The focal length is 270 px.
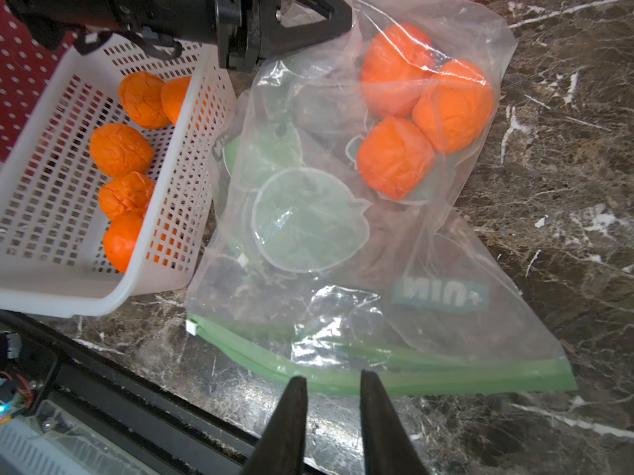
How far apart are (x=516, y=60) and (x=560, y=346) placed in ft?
0.969

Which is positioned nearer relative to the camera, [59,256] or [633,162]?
[633,162]

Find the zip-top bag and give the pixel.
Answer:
[325, 247]

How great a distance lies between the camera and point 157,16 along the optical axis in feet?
0.545

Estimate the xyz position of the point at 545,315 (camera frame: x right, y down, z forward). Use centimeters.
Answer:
(19.8, 6.3, 21.7)

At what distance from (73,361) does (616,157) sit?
0.657 meters

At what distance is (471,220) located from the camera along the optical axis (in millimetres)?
260

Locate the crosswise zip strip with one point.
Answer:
[468,372]

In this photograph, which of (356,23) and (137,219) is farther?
(137,219)

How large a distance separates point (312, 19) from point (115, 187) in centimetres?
29.2

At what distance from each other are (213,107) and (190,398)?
0.317 m

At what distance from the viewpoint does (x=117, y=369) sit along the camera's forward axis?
341mm

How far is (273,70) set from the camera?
0.201m

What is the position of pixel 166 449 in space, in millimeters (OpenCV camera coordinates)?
(-156, 207, 290)

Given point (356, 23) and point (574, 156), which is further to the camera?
point (574, 156)

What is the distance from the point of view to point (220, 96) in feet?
1.168

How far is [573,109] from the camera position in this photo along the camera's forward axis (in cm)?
26.0

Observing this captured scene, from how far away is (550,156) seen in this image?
0.832 feet

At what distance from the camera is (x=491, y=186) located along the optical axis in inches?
10.36
